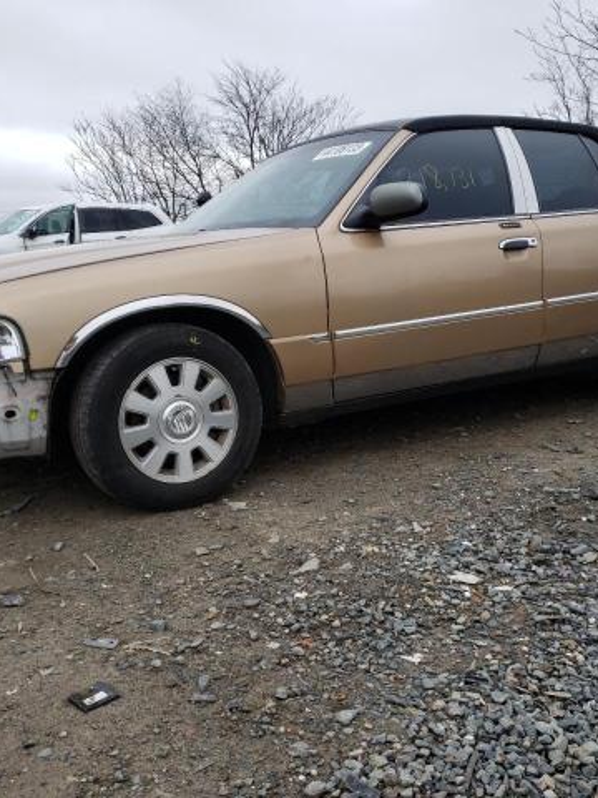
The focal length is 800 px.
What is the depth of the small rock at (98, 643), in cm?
238.3
